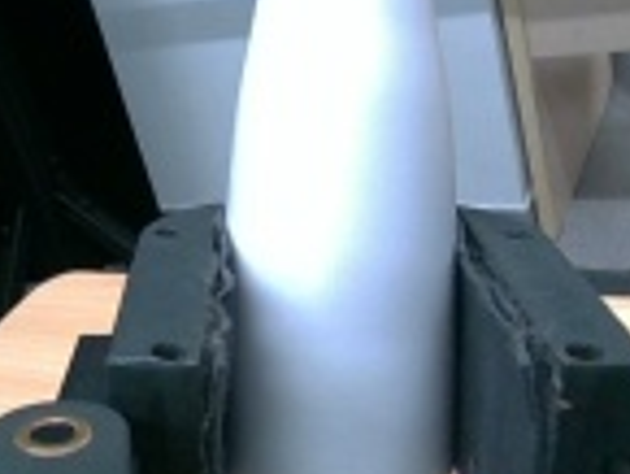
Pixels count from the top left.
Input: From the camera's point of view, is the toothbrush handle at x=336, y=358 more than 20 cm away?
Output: No.
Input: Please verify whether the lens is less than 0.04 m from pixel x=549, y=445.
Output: No.
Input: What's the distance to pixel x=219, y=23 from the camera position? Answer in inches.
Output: Approx. 61.3 in.
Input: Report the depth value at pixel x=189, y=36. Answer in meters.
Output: Approx. 1.593 m.
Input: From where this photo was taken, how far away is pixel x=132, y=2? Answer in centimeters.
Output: Approx. 160.0 cm.
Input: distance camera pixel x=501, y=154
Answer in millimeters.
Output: Approx. 1492 mm.
